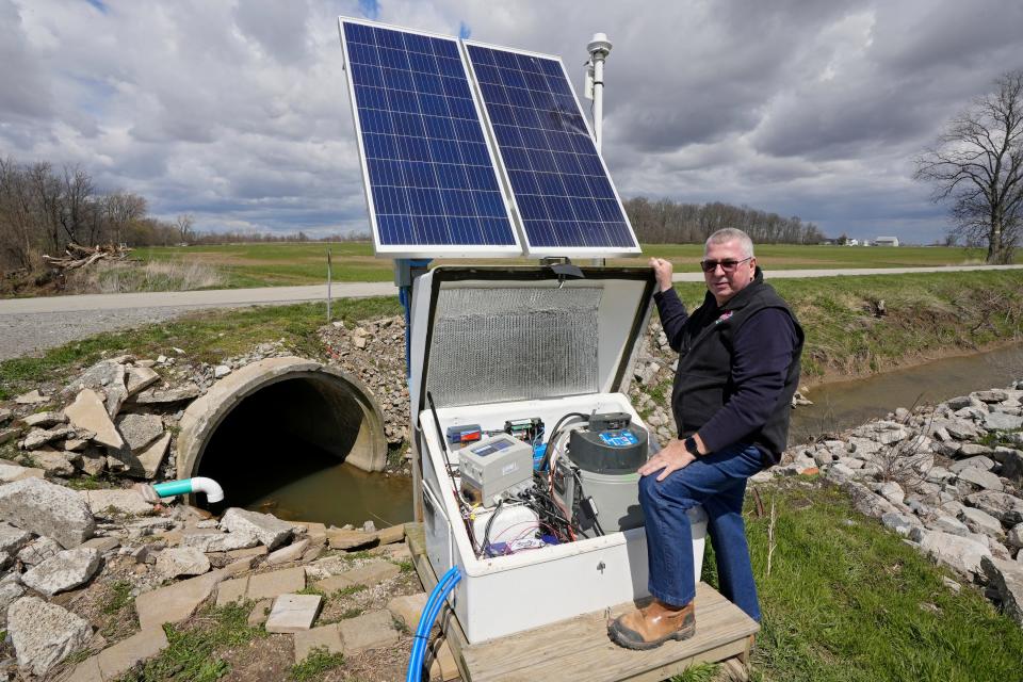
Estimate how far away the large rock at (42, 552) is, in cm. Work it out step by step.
Endpoints: (19, 561), (55, 541)
True size ~ 33.6 cm
Apparent size = sqrt((55 - 19)**2 + (561 - 541)**2) = 41 px
Focal length ~ 510 px
Distance = focal length * true size / apparent size = 510 * 33.6 / 41 = 418.0 cm
